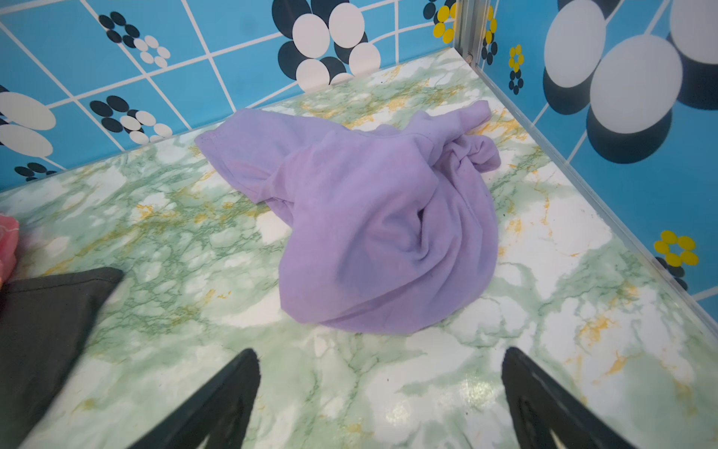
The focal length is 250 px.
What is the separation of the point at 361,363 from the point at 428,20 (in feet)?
1.528

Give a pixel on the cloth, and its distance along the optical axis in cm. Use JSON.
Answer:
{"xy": [380, 218], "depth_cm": 17.6}

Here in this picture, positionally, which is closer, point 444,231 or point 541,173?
point 444,231

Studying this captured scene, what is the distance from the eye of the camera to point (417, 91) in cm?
35.9

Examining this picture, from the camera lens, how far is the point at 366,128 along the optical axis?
0.336 meters

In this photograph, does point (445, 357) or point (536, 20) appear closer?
point (445, 357)

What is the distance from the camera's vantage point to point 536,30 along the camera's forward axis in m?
0.314

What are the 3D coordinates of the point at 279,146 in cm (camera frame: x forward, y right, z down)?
(31.4, -12.3, -8.4)

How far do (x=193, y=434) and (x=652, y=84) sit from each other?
360mm

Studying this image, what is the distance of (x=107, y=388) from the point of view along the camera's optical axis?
21.9 cm

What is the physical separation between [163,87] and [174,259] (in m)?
0.275

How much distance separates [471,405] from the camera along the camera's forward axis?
0.176m

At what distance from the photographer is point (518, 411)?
80 mm

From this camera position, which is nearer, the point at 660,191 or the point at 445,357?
the point at 445,357

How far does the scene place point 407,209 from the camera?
190 mm

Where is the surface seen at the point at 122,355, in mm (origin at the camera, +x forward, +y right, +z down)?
(232, -237, 119)

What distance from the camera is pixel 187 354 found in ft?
0.731

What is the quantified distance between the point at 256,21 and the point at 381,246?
372 mm
